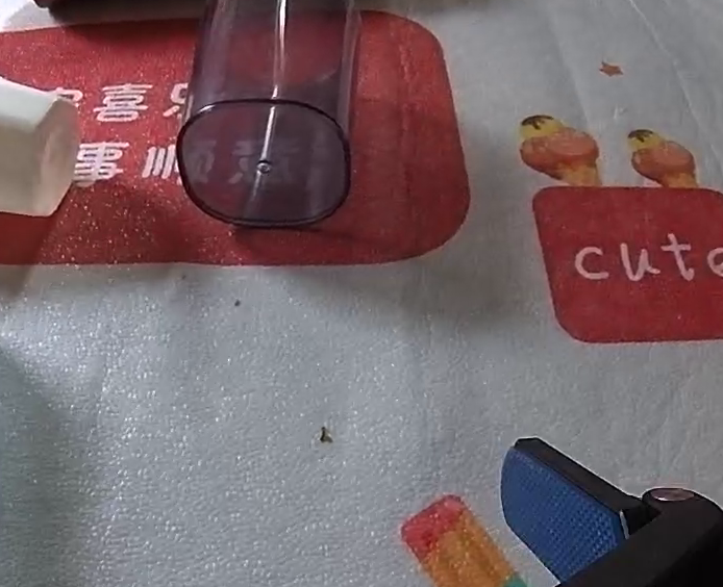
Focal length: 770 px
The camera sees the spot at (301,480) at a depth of 23cm.
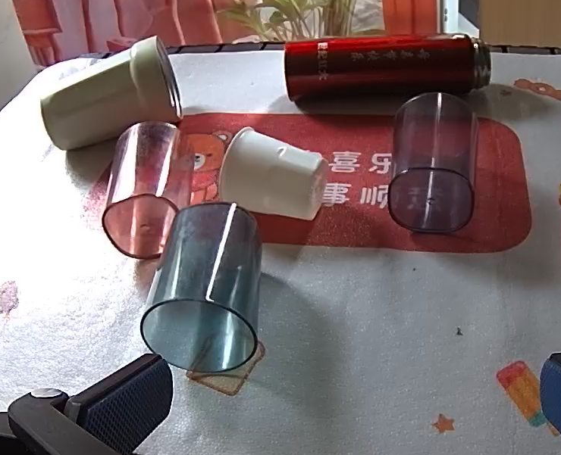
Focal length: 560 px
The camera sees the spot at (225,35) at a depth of 123cm.
